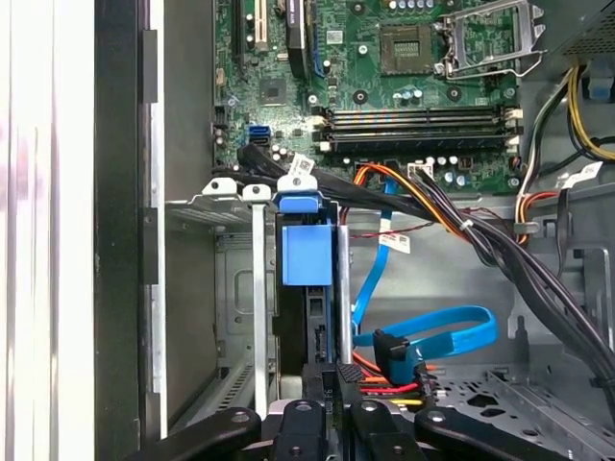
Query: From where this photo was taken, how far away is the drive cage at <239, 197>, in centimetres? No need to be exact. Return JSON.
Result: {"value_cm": 17}
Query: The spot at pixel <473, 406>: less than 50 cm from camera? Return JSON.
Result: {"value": true}
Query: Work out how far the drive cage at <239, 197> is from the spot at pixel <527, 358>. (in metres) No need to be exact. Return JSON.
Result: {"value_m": 0.28}
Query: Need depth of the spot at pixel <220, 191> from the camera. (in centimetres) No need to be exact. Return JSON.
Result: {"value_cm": 17}
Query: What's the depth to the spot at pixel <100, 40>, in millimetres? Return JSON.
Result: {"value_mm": 155}
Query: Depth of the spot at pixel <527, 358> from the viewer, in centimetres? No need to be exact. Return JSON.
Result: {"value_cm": 31}
